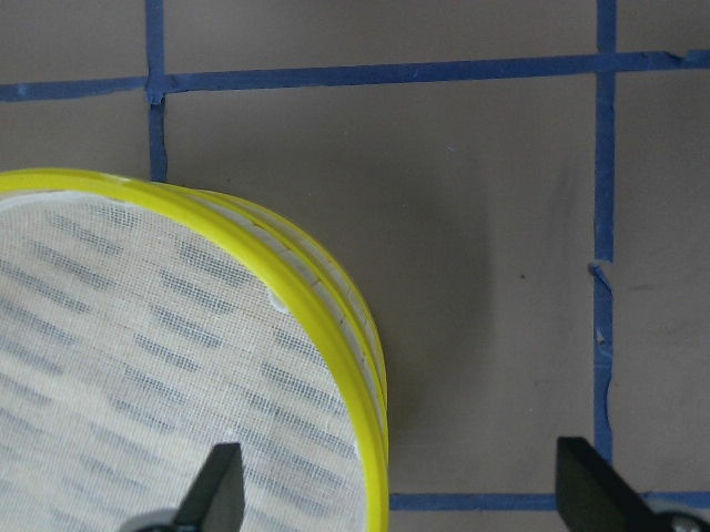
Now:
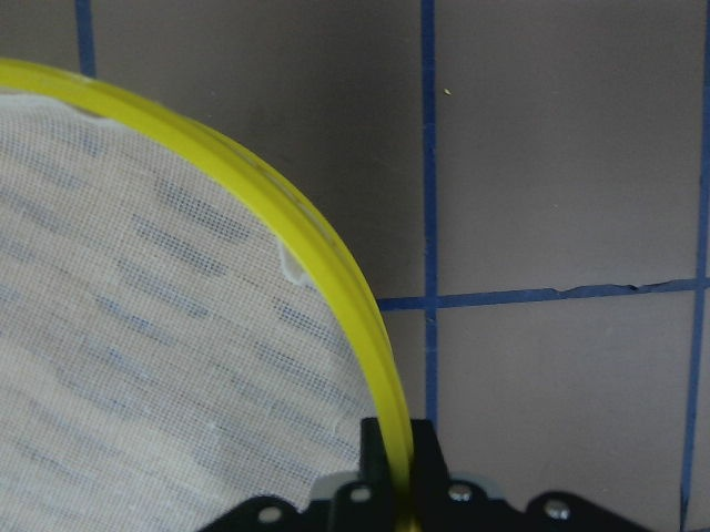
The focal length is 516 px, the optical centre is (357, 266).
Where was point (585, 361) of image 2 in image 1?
out of view
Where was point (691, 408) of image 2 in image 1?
out of view
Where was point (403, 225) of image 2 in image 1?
out of view
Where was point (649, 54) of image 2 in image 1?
out of view
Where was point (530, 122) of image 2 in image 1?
out of view
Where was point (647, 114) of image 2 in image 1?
out of view
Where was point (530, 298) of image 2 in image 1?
out of view
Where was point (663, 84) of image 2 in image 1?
out of view
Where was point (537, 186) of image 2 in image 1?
out of view
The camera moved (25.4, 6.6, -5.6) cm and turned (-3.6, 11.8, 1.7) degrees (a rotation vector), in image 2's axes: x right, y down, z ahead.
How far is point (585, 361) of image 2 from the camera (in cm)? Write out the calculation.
In image 1: out of view, so can't triangulate
Depth by eye ≈ 42.9 cm
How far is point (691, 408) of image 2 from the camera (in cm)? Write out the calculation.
In image 1: out of view, so can't triangulate
Depth by eye ≈ 45.0 cm
